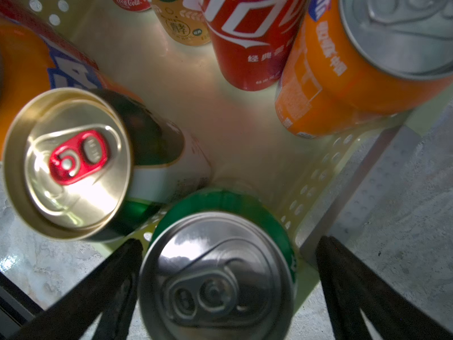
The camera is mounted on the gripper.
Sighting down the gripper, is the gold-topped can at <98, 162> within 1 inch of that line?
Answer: No.
